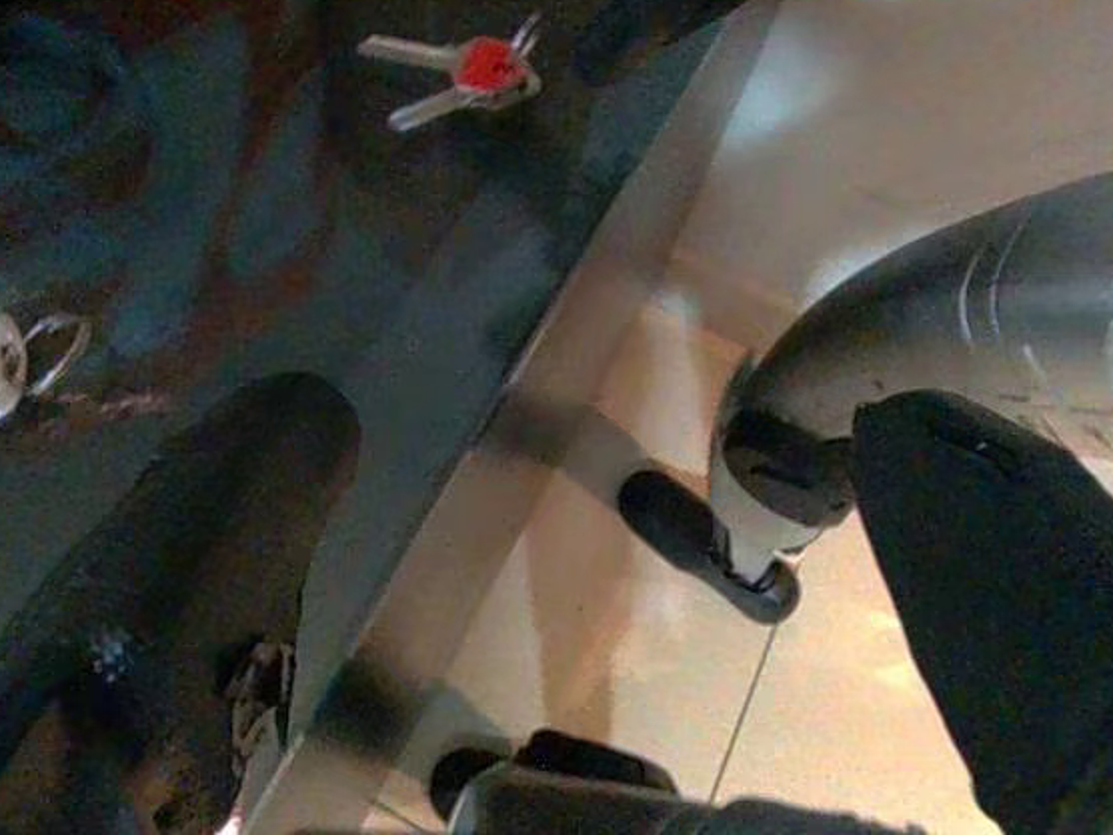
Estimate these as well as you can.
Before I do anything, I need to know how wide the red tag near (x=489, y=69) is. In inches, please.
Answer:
0.8 inches
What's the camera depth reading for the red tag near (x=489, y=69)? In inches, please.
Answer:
10.4 inches
